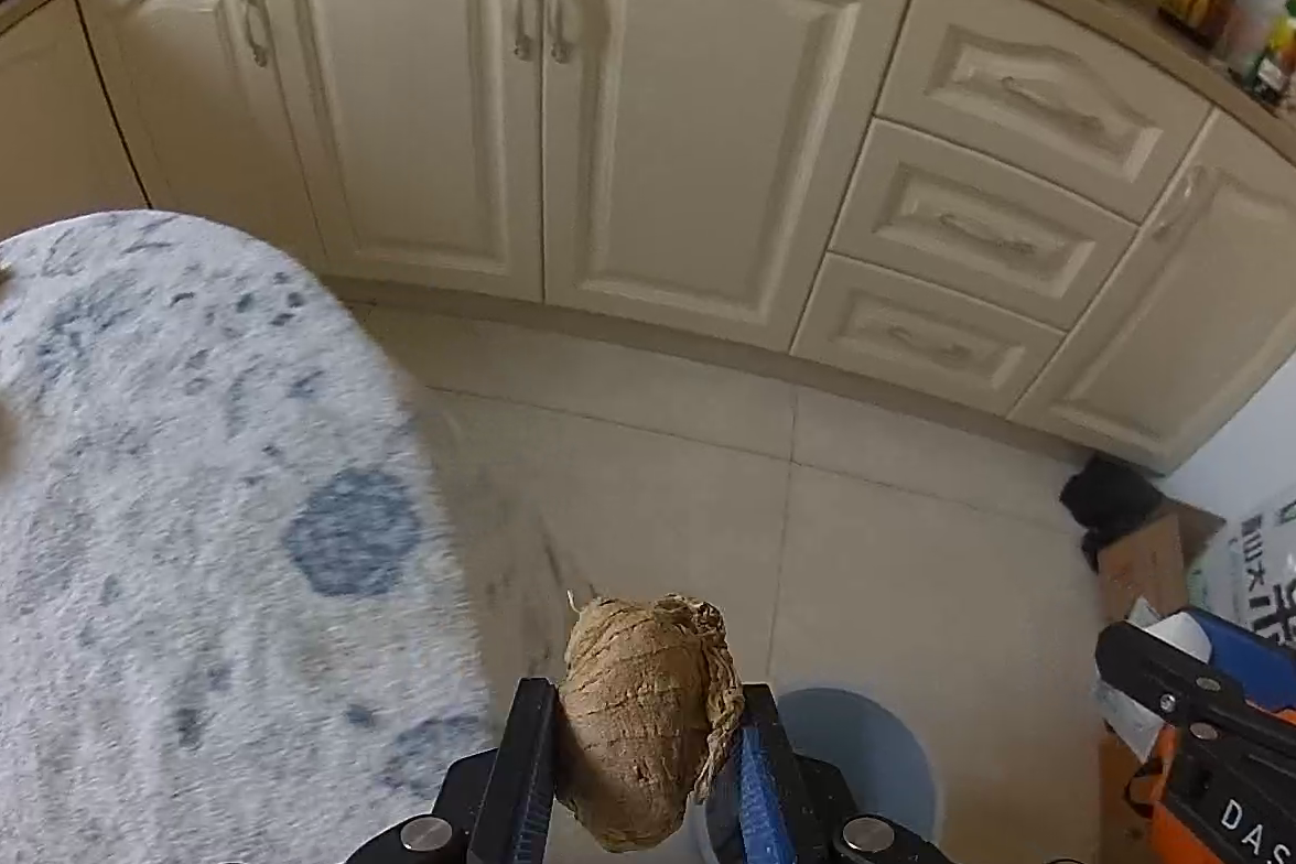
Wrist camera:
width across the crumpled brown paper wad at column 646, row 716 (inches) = 1
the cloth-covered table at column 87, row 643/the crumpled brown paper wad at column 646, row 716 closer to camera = crumpled brown paper wad
